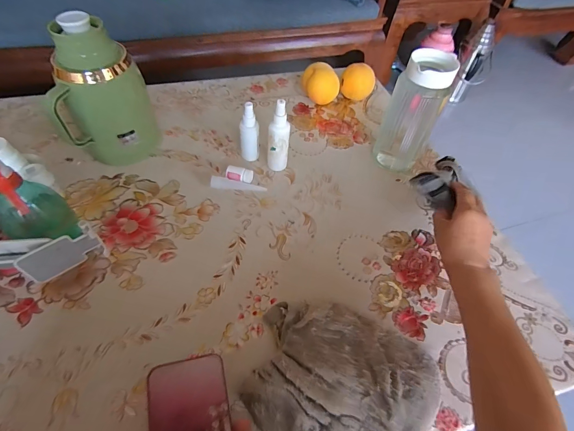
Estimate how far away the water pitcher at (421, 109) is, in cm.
56.6
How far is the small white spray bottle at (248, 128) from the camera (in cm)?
58.4
